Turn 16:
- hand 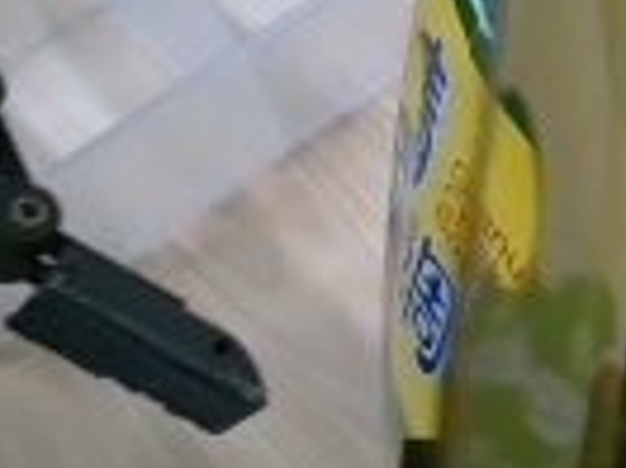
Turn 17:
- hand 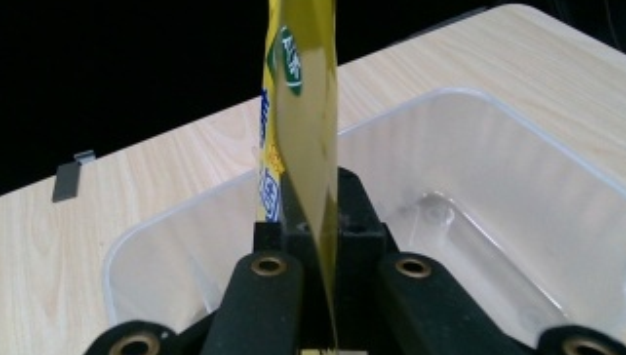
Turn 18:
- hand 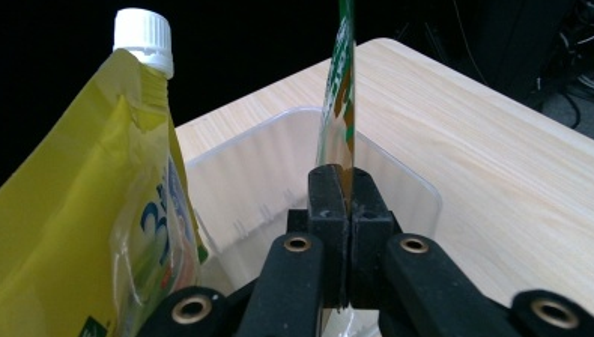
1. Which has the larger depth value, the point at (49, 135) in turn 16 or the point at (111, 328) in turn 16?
point at (49, 135) in turn 16
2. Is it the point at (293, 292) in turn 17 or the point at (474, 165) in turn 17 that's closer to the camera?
point at (293, 292) in turn 17
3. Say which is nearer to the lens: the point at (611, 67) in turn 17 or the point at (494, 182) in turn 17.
point at (494, 182) in turn 17
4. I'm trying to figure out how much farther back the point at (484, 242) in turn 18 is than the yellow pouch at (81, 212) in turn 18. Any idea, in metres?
0.176
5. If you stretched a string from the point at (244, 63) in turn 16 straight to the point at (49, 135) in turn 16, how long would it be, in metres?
0.107
